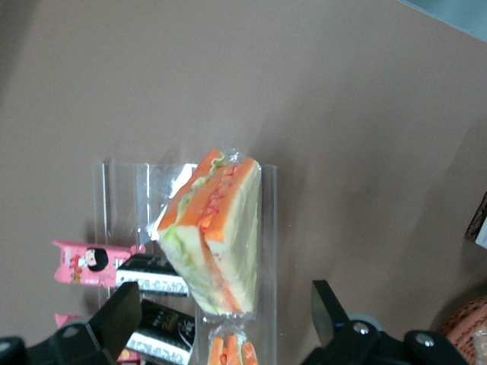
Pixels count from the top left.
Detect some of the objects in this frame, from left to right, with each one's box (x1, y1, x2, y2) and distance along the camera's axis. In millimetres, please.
pink candy package: [53, 240, 145, 287], 370 mm
clear plastic container: [94, 163, 277, 365], 429 mm
black snack package: [116, 254, 189, 296], 290 mm
black snack package: [126, 300, 196, 365], 302 mm
wrapped sandwich: [157, 151, 260, 315], 168 mm
brown wicker basket: [439, 296, 487, 365], 377 mm

